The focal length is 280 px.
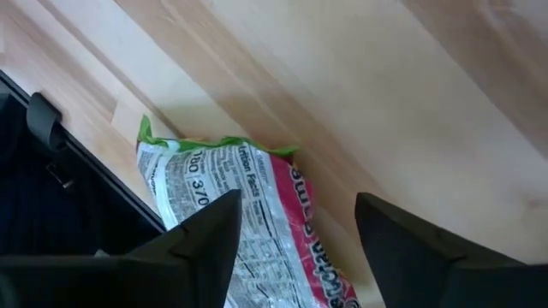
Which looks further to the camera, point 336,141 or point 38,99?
point 38,99

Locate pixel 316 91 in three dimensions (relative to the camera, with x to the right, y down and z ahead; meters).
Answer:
(0.018, -0.027, 0.118)

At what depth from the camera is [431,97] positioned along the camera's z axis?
0.101 meters

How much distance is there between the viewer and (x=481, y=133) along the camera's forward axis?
0.099 m

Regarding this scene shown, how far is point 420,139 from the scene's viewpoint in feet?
0.359

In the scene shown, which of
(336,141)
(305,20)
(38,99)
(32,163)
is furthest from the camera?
(32,163)

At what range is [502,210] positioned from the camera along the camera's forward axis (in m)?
0.109

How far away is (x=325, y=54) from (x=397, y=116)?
37mm

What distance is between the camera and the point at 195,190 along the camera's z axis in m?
0.126

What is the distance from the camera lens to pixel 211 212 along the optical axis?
8.2 centimetres

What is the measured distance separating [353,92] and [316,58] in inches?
0.80

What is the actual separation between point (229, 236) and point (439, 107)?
87mm

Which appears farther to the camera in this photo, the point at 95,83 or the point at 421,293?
the point at 95,83

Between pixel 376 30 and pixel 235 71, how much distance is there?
0.211 feet

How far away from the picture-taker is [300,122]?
5.10 inches

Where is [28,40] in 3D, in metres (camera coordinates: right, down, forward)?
(-0.170, -0.080, 0.192)

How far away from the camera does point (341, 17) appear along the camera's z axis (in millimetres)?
100
